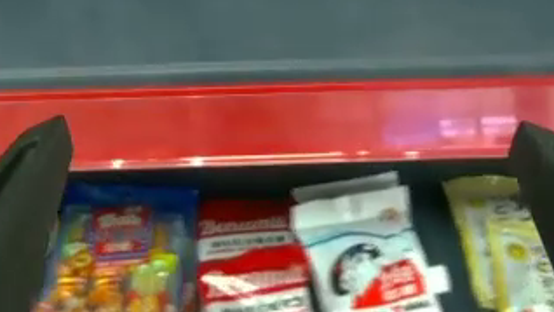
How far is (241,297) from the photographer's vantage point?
619mm

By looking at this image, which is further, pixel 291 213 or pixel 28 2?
pixel 291 213

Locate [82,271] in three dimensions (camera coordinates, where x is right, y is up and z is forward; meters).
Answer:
(-0.223, -0.132, 0.640)

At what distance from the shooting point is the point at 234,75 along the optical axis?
28.0 centimetres

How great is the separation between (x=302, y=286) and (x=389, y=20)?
37.0cm

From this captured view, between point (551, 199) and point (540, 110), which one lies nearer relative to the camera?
point (551, 199)

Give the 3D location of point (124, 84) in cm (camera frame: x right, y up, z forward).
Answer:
(-7.5, 3.5, 27.6)

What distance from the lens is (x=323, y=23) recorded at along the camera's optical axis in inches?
12.35

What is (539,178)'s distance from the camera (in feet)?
0.382

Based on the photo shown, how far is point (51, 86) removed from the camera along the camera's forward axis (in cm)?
27.3

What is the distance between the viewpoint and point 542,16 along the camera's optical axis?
320mm

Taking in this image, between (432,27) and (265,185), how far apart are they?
18.82 inches

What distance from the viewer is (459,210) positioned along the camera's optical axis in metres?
0.746

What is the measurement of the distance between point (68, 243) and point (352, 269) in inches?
13.11

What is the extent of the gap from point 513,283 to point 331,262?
20.9 centimetres

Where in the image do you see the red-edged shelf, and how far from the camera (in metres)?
(218, 121), 0.280 metres

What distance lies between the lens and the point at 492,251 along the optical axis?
0.689 meters

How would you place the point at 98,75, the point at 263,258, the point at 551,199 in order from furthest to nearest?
the point at 263,258, the point at 98,75, the point at 551,199

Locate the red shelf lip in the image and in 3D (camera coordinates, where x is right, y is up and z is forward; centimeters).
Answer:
[427, 121], at (7.4, 1.7, 28.5)
